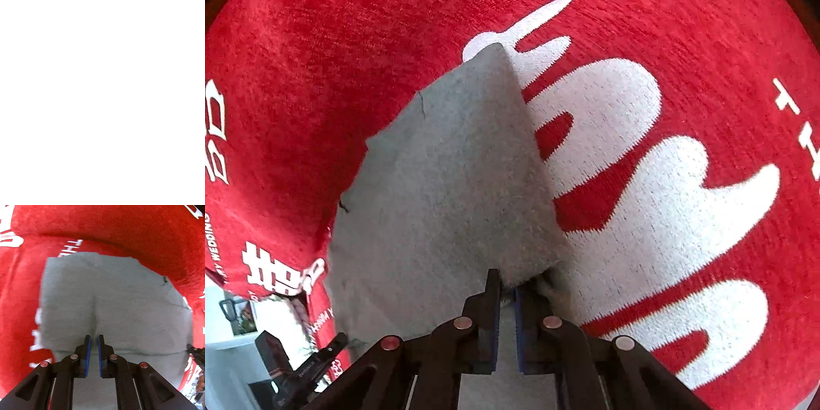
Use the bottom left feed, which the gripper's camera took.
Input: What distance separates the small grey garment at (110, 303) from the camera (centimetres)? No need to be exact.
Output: I'd estimate 18 cm.
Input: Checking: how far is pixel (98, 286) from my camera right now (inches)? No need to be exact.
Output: Estimated at 7 in.
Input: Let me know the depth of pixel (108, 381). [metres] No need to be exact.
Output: It's about 0.13 m away.
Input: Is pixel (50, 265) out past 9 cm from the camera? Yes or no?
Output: yes
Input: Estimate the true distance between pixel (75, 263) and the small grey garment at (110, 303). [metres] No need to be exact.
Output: About 0.11 m apart.
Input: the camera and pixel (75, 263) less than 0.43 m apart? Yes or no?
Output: yes
